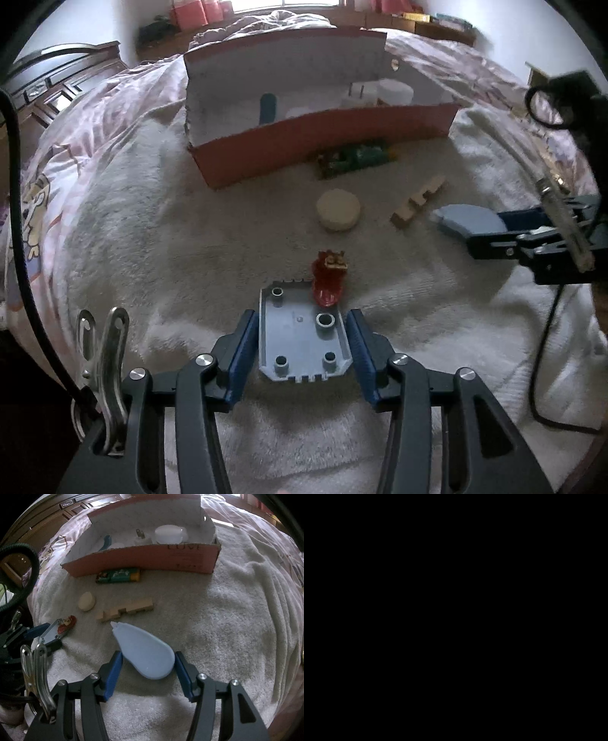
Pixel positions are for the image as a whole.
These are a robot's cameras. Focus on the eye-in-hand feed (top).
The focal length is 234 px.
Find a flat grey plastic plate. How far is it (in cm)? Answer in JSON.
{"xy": [301, 339], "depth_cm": 10.5}
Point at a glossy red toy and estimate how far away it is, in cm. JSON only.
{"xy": [329, 279], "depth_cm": 12.6}
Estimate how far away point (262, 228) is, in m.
0.165
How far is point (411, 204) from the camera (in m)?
0.162
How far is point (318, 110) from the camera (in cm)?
22.7
